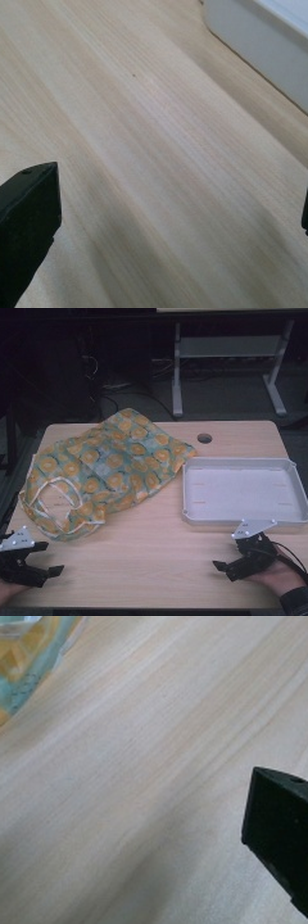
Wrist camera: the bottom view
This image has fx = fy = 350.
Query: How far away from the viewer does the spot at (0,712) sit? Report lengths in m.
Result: 0.126
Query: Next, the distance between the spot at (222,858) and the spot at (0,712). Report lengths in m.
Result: 0.098
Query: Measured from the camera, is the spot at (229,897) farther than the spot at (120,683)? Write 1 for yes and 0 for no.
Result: 0
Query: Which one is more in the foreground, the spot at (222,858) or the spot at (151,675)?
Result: spot at (222,858)
